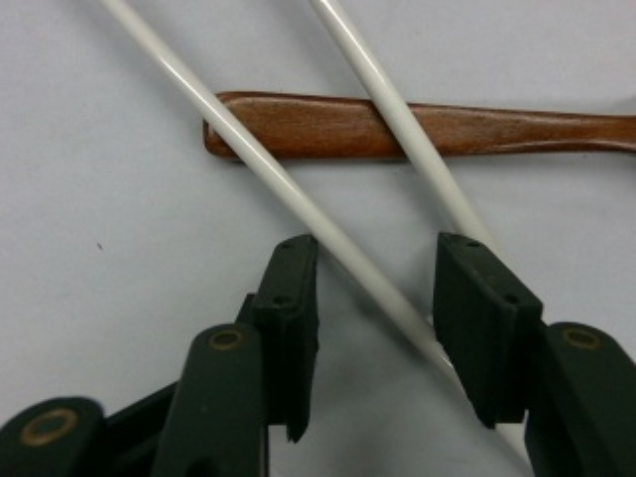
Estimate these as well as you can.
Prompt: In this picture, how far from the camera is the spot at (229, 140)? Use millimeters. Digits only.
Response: 102

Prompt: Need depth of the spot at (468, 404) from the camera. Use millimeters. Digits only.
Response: 110

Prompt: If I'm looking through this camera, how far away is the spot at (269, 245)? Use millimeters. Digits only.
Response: 108

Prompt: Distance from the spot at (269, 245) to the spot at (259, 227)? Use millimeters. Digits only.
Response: 5

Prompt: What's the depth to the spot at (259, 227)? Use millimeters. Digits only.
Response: 108

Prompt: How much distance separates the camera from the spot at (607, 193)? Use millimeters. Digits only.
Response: 108

